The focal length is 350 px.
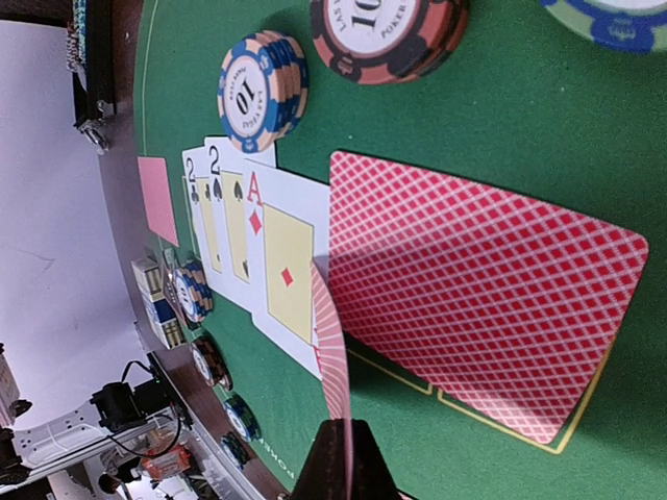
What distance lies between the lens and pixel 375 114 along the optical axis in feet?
0.295

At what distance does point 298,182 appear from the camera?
121 mm

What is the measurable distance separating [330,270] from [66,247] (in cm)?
72.4

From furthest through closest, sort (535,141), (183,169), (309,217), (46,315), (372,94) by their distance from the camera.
(46,315)
(183,169)
(309,217)
(372,94)
(535,141)

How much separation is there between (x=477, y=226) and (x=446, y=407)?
2.38 inches

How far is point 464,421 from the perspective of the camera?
0.318ft

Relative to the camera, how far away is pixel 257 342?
0.188 meters

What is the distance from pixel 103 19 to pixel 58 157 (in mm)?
367

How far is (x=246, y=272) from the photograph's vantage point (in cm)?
17.1

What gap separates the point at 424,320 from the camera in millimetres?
98

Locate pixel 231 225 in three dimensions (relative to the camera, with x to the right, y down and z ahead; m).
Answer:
(-0.053, -0.011, 0.169)

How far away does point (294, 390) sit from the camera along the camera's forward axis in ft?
0.575

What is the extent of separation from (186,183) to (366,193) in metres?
0.148

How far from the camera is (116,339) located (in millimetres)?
708

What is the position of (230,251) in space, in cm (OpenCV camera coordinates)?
(-5.6, 0.2, 17.7)

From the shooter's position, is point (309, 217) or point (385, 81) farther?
point (309, 217)

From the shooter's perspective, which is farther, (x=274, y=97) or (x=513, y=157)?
(x=274, y=97)

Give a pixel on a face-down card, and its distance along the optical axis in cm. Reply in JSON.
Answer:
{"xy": [469, 293], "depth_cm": 8.5}
